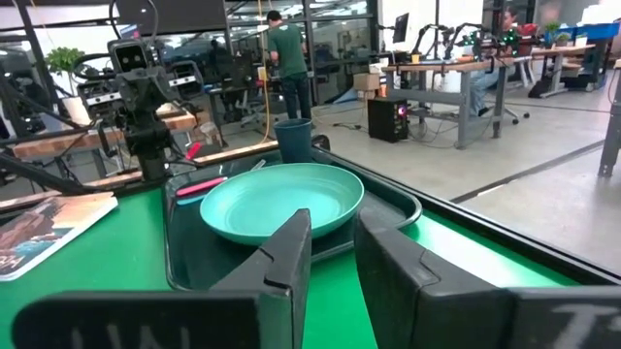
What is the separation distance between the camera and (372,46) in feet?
18.696

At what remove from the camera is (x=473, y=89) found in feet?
11.116

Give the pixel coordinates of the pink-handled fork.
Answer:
(202, 186)

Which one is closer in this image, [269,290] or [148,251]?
[269,290]

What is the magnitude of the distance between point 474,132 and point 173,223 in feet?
12.345

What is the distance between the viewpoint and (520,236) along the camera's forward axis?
0.361 m

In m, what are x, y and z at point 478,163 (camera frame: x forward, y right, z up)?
(2.937, 1.604, 0.095)

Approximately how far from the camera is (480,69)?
122.26 inches

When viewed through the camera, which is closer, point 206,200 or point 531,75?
point 206,200

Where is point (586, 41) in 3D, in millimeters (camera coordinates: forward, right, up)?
(4979, 4461, 2121)

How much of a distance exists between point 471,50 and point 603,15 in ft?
11.266

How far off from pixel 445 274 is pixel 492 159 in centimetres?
338.8

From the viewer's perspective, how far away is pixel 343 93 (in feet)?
19.096

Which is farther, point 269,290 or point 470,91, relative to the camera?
point 470,91

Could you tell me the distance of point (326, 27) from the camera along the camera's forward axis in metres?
5.395

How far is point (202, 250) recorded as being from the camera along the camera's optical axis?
0.429 m

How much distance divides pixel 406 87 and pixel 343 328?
4252 millimetres

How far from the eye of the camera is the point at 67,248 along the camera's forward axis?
1.586 feet

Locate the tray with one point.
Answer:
[333,253]
